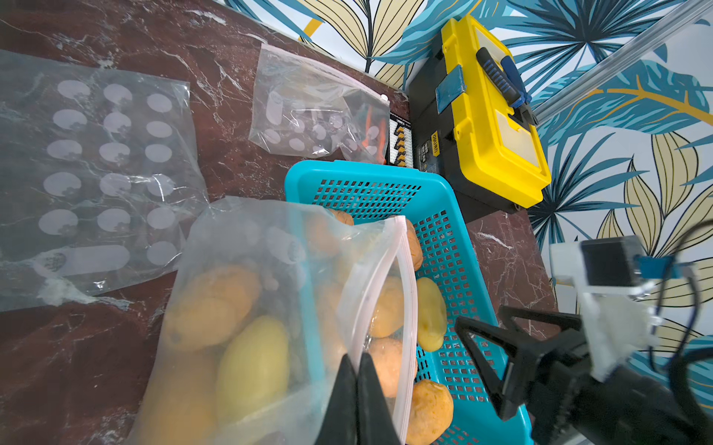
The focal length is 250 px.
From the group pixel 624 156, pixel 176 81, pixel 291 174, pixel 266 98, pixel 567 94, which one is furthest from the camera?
pixel 567 94

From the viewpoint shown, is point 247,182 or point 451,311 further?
point 451,311

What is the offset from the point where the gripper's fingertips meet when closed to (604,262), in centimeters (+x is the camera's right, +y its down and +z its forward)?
(17.4, -2.4, 7.9)

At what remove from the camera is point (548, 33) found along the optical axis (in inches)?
22.14

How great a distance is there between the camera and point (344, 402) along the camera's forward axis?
0.229 ft

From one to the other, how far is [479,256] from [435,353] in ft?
0.805

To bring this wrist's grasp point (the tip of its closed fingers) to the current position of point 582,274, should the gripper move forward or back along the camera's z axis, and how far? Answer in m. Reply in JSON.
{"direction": "forward", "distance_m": 0.089}

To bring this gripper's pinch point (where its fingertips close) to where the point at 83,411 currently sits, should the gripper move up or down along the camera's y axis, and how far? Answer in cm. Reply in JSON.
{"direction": "down", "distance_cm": 9.9}

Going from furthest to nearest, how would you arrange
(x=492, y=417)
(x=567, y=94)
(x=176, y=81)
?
(x=567, y=94) > (x=176, y=81) > (x=492, y=417)

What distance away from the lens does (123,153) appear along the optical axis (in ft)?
0.932

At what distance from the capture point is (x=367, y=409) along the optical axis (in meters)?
0.067

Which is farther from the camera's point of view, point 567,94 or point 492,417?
point 567,94

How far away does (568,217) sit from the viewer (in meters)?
0.667

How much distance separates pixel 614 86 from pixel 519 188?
52.4 cm

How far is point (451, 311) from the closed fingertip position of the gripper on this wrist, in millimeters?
325

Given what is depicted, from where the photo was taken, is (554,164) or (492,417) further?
(554,164)

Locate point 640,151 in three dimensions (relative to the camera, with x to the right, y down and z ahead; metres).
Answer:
(0.645, -0.148, 0.563)

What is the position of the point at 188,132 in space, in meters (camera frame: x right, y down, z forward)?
(-0.219, -0.109, 0.327)

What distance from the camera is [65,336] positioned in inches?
8.59

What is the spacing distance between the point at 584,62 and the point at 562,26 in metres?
0.144

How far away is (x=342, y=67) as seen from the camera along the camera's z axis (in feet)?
1.763

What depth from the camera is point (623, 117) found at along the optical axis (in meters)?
0.598

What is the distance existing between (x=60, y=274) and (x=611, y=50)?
3.469 feet

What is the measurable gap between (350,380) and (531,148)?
47.6 cm

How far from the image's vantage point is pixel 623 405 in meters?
0.164

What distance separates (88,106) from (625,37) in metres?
1.015

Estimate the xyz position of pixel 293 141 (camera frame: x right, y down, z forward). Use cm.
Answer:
(-9.8, -11.8, 39.4)
